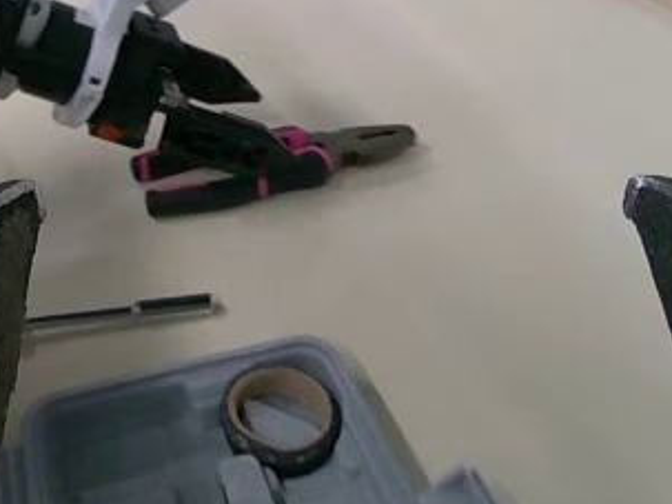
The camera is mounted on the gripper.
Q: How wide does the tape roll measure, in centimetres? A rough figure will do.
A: 4cm, roughly.
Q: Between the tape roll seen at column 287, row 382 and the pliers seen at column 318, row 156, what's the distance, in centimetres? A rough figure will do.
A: It's about 15cm.
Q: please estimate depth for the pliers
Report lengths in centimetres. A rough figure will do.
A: Looks like 44cm.
